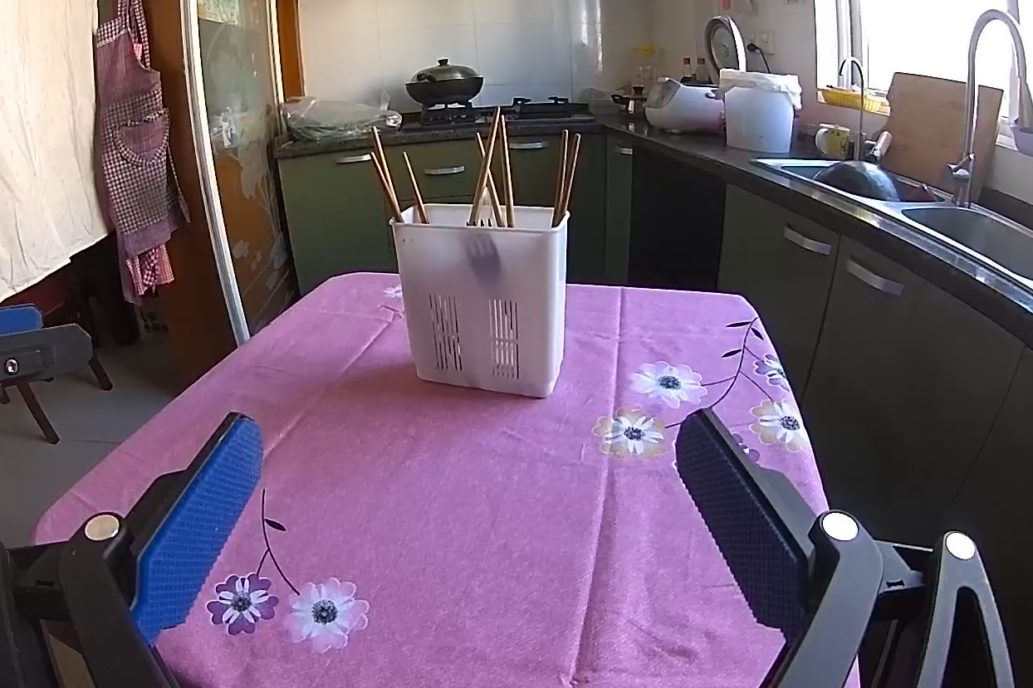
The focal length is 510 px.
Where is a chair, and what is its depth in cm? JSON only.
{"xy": [37, 412], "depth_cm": 136.2}
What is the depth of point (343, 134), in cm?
192.4
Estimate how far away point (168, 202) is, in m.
1.322
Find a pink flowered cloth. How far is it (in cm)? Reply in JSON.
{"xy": [468, 480], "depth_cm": 35.8}
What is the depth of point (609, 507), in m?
0.320
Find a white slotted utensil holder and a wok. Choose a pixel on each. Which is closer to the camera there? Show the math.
White slotted utensil holder: at (485, 301), depth: about 42.4 cm
Wok: at (445, 81), depth: about 193.8 cm
Depths: 42.4 < 193.8
Closer: white slotted utensil holder
